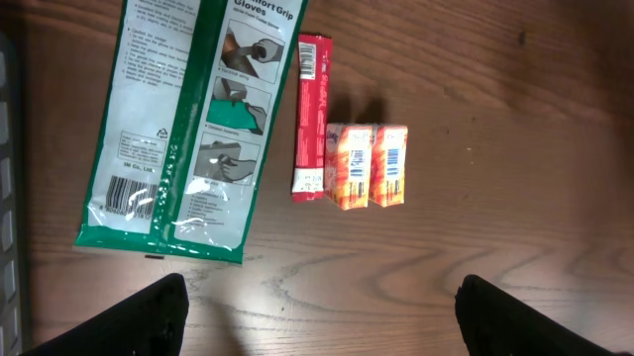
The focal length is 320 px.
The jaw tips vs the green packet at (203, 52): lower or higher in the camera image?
Lower.
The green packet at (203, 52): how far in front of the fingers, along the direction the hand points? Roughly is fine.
Approximately 0.21 meters.
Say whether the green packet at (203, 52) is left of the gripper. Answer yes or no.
Yes.
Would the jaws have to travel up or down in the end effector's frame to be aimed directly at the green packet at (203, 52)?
Up.
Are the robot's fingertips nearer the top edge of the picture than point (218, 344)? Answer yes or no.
Yes.
